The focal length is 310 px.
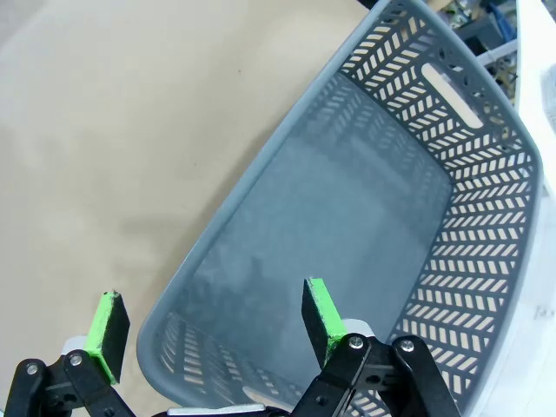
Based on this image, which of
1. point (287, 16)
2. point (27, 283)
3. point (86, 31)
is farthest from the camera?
point (287, 16)

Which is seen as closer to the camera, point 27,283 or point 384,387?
point 384,387

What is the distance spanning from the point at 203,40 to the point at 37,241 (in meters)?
0.224

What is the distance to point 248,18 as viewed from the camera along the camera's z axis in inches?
10.68

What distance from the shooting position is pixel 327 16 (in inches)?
11.95

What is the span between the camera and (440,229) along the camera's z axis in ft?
1.032

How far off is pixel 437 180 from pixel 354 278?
0.155m

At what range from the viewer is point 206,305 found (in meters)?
0.229

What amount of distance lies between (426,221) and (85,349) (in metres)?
0.319

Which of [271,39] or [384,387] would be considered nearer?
[384,387]

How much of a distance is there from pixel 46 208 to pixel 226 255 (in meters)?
0.150

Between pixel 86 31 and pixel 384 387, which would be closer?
pixel 384 387

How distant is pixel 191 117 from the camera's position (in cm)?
24.4

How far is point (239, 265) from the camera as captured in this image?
0.242 metres

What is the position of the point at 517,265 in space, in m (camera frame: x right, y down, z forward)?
(0.196, 0.042, 0.203)

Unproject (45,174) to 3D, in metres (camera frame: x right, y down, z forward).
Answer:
(-0.183, -0.032, 0.200)

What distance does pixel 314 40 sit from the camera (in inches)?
11.52

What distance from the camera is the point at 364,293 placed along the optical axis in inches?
10.84

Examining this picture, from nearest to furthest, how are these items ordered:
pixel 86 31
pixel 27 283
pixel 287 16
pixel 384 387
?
pixel 384 387
pixel 27 283
pixel 86 31
pixel 287 16

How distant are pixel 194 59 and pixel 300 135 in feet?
0.386

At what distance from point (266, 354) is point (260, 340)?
0.046ft

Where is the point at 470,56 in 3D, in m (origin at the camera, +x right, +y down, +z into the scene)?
(0.159, -0.130, 0.202)

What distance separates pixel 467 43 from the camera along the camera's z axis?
154.8 cm
